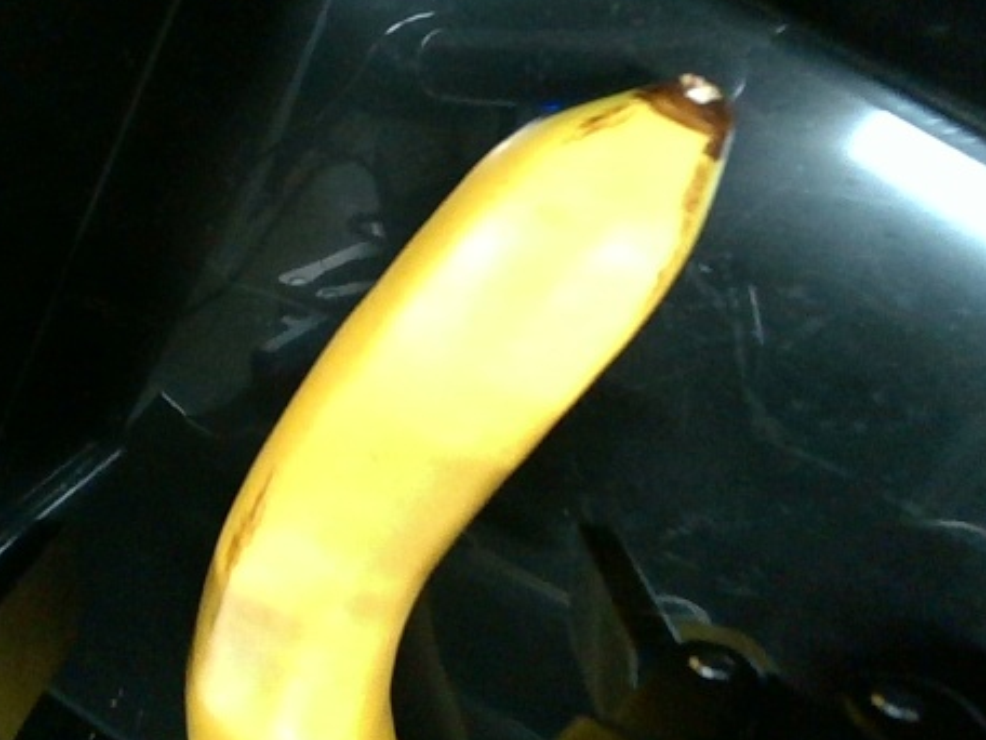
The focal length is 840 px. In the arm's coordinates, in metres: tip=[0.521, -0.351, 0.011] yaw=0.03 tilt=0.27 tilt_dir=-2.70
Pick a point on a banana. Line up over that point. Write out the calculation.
Banana: at (554, 249)
Where the gripper would land: (324, 570)
Error right in the picture ~ 0.044 m
Error up in the picture ~ 0.071 m
Picture right, in the arm's axes = (cos(yaw), sin(yaw)) = (cos(0.03), sin(0.03)) = (1.000, 0.030)
Picture up, in the arm's axes = (-sin(yaw), cos(yaw)) = (-0.030, 1.000)
Move = error right * picture right + error up * picture up = 0.044 * (1.000, 0.030) + 0.071 * (-0.030, 1.000) = (0.042, 0.072) m
Target = tip + move = (0.521, -0.351) + (0.042, 0.072) = (0.563, -0.279) m
Distance to move = sqrt(0.042**2 + 0.072**2) = 0.083 m
Lined up to begin with (within 0.02 m)? 0.083 >= 0.02, so no
